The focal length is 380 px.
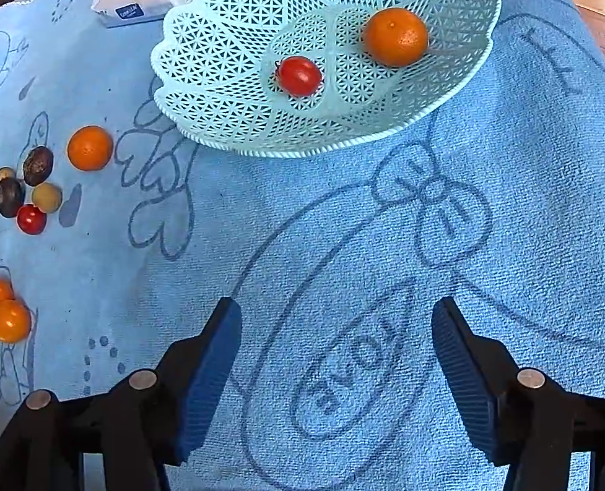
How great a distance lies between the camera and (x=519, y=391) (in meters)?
0.070

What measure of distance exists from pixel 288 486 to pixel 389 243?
0.141 meters

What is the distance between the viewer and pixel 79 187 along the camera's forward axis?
0.283 m

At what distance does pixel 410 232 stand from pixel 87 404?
16.2 centimetres

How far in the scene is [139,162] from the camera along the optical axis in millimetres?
265

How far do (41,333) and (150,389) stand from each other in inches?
10.19

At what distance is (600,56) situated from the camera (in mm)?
152

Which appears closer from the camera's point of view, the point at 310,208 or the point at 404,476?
the point at 404,476

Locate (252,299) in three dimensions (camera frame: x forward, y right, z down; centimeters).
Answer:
(21.0, -2.8, 3.0)

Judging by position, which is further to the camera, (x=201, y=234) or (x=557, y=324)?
(x=201, y=234)

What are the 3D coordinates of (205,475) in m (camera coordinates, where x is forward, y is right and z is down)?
(0.187, -0.058, 0.133)

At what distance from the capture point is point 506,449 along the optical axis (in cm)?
6.2

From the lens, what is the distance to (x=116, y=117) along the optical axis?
0.948ft

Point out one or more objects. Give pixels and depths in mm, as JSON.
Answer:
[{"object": "mandarin", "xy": [395, 36], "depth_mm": 193}, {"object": "tomato", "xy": [299, 75], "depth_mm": 215}, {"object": "mint lattice basket", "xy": [239, 8], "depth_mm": 247}]

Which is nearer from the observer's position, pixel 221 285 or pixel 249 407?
pixel 249 407

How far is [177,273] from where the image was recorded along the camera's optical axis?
0.751 ft

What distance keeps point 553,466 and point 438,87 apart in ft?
0.554

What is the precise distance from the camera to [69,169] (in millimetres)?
296
